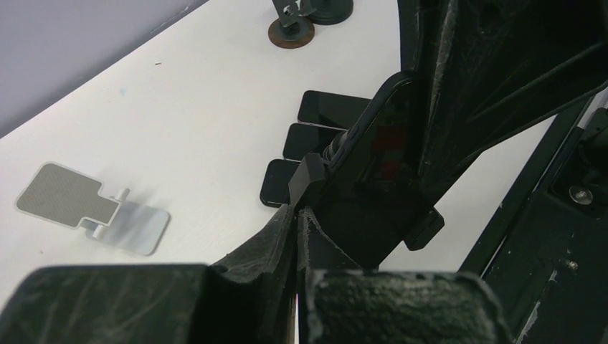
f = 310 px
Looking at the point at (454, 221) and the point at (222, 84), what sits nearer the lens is the point at (454, 221).
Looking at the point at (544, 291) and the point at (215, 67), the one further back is the point at (215, 67).
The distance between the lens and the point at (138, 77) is 584 mm.
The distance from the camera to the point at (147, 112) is 545 mm.
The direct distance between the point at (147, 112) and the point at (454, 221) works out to 532 mm.
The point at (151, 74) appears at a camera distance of 585 mm.
